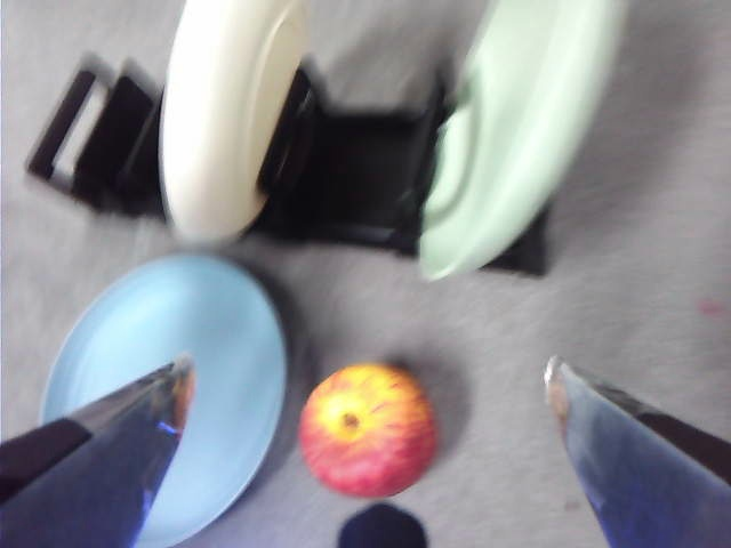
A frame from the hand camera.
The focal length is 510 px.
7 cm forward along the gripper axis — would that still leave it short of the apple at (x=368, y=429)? yes
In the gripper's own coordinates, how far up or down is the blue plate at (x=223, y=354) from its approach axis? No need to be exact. down: 12 cm
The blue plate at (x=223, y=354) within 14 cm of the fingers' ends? no
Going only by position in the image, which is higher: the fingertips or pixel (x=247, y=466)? the fingertips
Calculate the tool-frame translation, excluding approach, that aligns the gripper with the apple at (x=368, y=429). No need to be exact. left: 0 cm / down: 10 cm
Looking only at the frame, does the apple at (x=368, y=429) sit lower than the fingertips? yes
